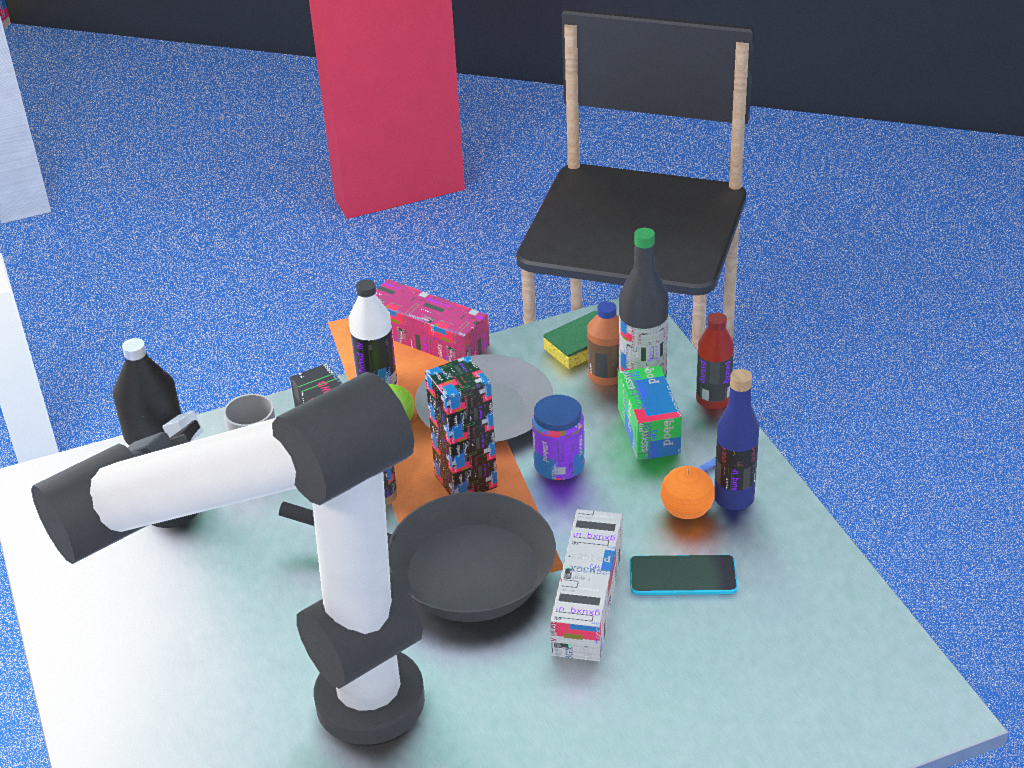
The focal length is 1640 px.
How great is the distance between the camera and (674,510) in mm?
2375

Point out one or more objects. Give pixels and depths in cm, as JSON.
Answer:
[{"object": "jar", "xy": [558, 437], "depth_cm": 242.1}]

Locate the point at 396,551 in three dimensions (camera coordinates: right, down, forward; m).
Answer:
(-0.165, 0.239, 2.335)

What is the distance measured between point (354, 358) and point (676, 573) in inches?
25.66

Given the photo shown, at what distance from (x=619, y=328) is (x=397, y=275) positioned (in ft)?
5.942

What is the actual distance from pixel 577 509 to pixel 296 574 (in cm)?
41.4

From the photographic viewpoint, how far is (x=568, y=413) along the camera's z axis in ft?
7.967

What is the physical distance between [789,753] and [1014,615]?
54.62 inches

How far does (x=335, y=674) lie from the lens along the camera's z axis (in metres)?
2.035

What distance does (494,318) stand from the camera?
4.136 metres

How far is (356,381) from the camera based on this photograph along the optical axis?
1839mm

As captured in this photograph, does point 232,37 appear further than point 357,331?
Yes

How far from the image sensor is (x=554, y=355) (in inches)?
106.73

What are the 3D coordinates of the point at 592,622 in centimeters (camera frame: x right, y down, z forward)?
(10.6, 31.5, 216.3)

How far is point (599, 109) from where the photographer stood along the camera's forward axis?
16.165ft

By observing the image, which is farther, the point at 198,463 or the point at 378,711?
the point at 378,711

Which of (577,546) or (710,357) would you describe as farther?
(710,357)

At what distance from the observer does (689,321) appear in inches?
161.11
